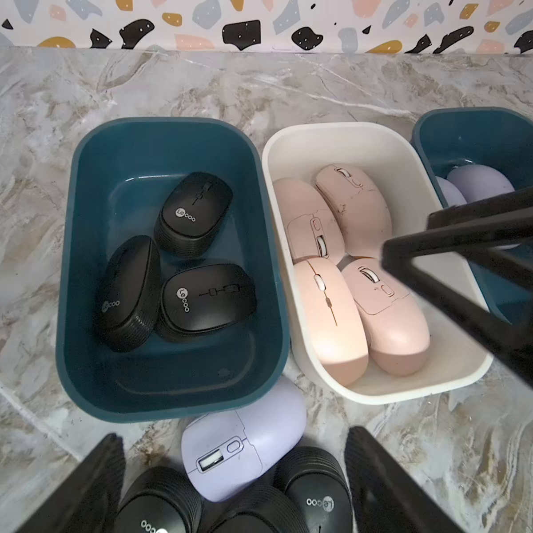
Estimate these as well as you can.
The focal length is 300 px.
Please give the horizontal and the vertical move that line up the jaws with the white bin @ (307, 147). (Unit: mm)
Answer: 82 mm right and 60 mm up
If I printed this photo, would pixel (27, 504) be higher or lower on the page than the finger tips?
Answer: lower
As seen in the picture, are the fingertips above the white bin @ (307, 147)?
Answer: no
